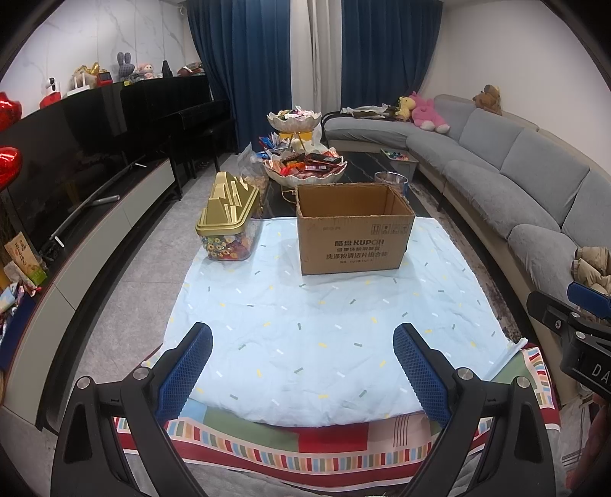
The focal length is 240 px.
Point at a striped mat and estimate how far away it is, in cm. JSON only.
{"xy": [306, 447], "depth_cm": 30.6}
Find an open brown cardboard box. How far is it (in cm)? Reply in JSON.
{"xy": [353, 229], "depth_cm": 43.5}
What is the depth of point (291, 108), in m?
2.266
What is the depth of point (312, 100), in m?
2.214
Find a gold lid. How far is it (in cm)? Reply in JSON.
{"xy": [229, 222], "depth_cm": 49.9}
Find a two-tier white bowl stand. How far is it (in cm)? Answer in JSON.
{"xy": [306, 168], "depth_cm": 69.9}
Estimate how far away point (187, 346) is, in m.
0.087
